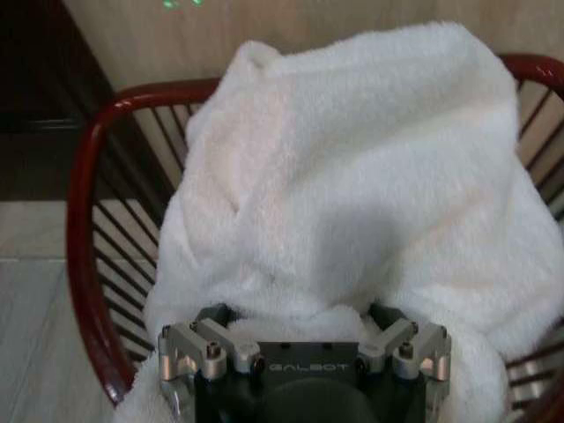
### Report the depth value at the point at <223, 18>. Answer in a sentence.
It's 247 millimetres away.

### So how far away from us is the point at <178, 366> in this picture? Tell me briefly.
142 millimetres, roughly.

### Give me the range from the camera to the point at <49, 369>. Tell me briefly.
Approximately 458 millimetres.

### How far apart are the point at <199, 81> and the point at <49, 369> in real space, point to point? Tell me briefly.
Around 468 millimetres.

